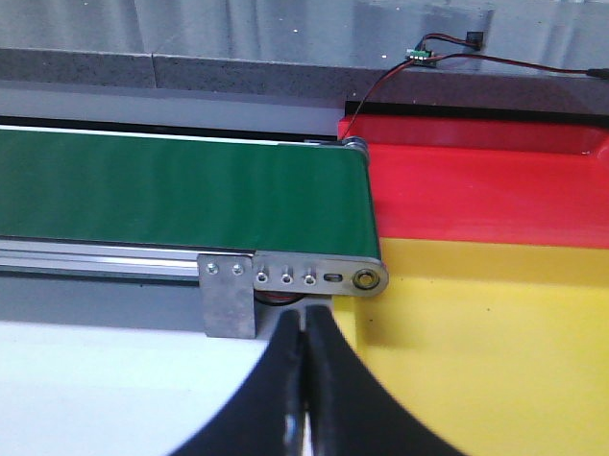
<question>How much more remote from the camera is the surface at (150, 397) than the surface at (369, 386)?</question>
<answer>21cm.</answer>
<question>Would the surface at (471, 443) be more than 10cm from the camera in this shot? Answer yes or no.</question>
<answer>Yes.</answer>
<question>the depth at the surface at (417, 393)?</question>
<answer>28cm.</answer>
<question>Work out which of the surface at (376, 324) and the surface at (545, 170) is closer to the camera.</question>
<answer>The surface at (376, 324).</answer>
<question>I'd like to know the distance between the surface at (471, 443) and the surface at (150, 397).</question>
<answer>19cm.</answer>
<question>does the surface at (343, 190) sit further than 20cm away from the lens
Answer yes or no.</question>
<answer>Yes.</answer>
